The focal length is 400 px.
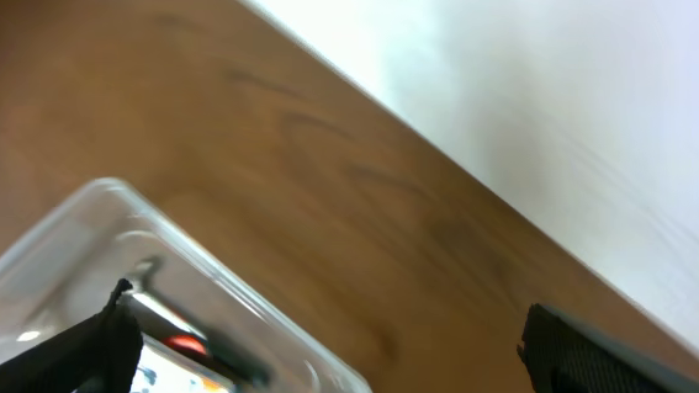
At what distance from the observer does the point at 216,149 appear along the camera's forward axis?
1.557 ft

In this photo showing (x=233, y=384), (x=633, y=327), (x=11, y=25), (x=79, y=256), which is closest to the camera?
(x=233, y=384)

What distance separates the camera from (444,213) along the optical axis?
529mm

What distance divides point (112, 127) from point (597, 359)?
50.7 centimetres

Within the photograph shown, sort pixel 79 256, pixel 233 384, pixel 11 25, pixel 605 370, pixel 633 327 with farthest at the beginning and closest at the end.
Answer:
pixel 633 327 > pixel 11 25 > pixel 79 256 > pixel 233 384 > pixel 605 370

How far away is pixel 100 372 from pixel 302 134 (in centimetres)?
44.3

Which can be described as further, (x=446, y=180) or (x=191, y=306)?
(x=446, y=180)

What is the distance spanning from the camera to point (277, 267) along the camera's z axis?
18.00 inches

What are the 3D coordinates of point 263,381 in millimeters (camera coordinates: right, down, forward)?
(-92, 197, 422)

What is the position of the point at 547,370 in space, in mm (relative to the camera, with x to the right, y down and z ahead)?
(42, 36, 86)

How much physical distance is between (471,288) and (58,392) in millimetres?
494

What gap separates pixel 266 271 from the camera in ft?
1.487

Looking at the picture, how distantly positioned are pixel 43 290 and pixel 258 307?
0.719ft

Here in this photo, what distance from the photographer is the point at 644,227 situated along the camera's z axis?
1.452 feet

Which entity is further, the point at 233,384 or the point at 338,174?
the point at 338,174

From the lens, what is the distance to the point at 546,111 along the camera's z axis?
389mm

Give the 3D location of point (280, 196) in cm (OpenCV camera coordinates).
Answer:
(-8.4, 0.0, 48.0)

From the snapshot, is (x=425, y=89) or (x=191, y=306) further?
(x=425, y=89)

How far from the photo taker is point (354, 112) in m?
0.535

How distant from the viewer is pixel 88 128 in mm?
443

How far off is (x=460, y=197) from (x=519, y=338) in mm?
189

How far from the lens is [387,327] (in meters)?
0.472

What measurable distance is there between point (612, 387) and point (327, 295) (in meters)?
0.410
